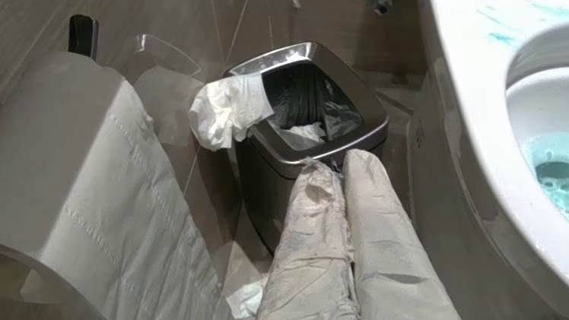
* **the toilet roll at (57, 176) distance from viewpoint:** 204 millimeters.
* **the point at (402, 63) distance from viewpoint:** 1152 millimeters.
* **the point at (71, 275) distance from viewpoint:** 199 millimeters.
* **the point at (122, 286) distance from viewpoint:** 243 millimeters.
